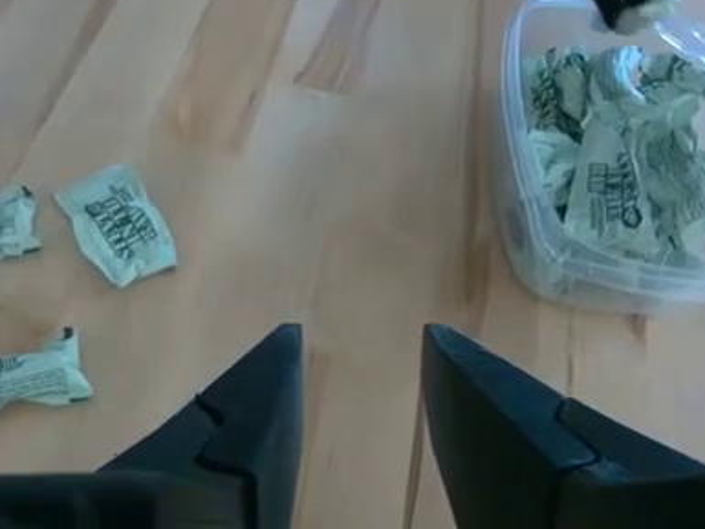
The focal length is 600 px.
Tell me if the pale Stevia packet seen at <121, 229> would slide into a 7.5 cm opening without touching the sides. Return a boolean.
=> true
